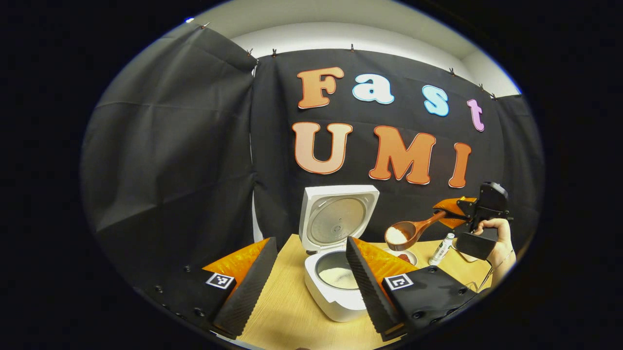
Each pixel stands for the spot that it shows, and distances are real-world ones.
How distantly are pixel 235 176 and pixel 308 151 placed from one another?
1.377 feet

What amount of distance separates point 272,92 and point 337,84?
1.255ft

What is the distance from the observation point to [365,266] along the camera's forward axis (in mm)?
85

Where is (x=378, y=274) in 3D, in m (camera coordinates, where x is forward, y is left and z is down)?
(0.071, -0.041, 0.070)

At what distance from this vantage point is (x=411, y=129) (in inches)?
24.12

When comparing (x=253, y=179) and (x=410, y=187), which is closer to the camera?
(x=410, y=187)

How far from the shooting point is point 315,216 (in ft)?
1.323

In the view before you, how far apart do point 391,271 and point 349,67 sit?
3.168 feet

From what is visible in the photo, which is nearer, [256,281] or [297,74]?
[256,281]

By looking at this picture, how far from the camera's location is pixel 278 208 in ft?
2.952

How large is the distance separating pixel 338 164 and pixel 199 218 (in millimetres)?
714

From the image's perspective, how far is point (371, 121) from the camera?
2.228 feet

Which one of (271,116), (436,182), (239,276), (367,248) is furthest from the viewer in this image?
(271,116)

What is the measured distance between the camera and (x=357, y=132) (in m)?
0.710

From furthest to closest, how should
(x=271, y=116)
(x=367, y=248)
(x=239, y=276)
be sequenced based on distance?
1. (x=271, y=116)
2. (x=367, y=248)
3. (x=239, y=276)

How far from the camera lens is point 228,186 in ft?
2.326

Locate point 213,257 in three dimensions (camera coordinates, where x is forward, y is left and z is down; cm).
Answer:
(56.3, 49.1, 46.6)

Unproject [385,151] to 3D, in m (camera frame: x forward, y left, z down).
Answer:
(0.679, -0.354, -0.130)

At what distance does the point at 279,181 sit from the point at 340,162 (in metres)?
0.361

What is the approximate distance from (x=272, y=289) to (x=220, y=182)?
0.577m

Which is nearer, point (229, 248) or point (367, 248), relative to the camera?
point (367, 248)

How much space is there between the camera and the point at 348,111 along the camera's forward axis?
70.5cm

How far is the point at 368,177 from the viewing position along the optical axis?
0.726m
